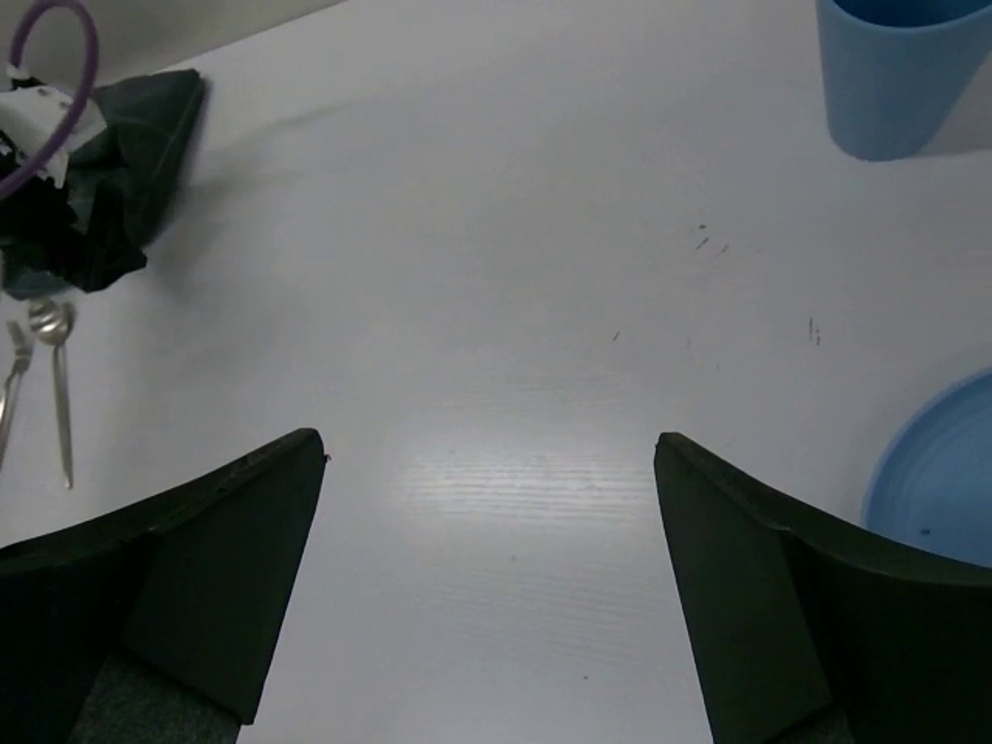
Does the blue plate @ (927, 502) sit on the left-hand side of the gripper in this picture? No
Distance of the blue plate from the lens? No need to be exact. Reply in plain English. Close to 31 cm.
